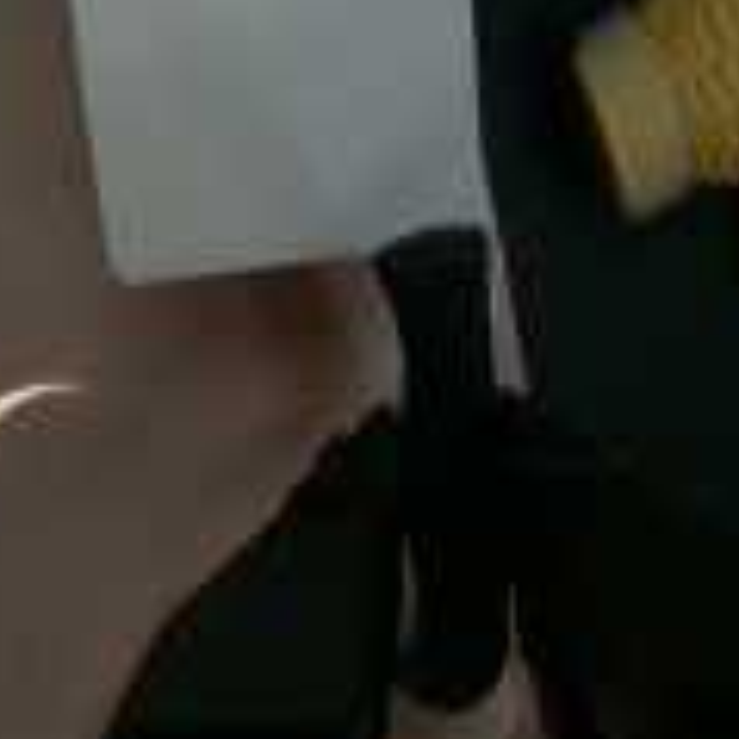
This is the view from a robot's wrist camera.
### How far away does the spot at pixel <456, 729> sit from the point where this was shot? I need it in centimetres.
Roughly 19.7 centimetres.

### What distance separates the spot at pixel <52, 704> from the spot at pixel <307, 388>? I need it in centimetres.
6.3 centimetres or so.

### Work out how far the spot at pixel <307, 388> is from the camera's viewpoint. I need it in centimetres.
Estimated at 17.6 centimetres.

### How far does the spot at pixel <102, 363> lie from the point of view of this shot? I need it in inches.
Looks like 6.7 inches.

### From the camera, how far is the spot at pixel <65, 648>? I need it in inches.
7.0 inches.

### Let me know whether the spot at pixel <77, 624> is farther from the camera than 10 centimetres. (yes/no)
yes

